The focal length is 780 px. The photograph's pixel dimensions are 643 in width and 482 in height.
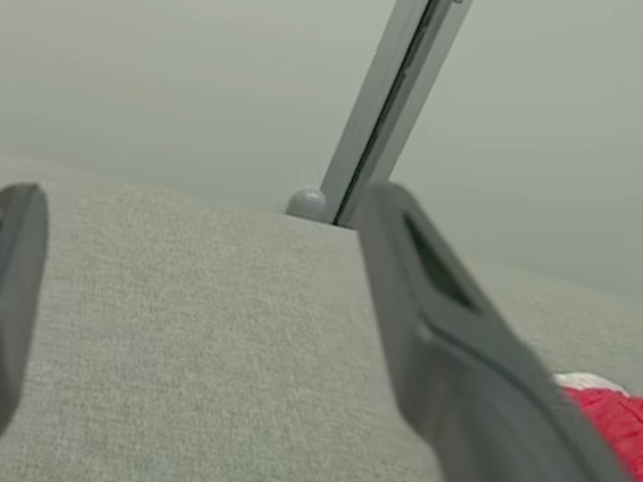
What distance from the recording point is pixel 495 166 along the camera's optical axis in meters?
0.859

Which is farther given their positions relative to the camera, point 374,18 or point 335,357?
point 374,18

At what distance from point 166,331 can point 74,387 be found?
5.5cm

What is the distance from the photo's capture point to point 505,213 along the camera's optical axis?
89.3 cm

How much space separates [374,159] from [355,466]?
558 mm

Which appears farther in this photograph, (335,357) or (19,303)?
(335,357)

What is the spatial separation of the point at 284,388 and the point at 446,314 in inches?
9.78

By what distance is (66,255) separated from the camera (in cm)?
35.5

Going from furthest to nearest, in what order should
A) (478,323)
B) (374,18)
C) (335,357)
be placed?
(374,18) → (335,357) → (478,323)

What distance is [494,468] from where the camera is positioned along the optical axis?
0.073 m

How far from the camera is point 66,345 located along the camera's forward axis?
0.299 m

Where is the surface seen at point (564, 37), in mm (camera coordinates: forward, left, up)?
(789, -237, 202)

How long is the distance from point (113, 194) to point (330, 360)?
0.162 meters

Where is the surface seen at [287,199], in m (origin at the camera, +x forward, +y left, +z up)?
(0.839, 0.038, 0.044)

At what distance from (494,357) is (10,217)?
2.25 inches

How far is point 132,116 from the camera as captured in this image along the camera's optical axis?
0.755 meters

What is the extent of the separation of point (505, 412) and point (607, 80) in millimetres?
815

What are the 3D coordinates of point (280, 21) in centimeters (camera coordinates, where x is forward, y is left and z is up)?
(72.9, 3.9, 20.8)

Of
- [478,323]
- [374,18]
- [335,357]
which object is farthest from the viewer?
[374,18]

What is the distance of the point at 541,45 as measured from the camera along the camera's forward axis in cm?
78.9

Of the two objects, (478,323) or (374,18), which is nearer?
(478,323)

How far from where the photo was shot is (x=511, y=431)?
7.4 centimetres

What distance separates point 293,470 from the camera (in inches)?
11.44
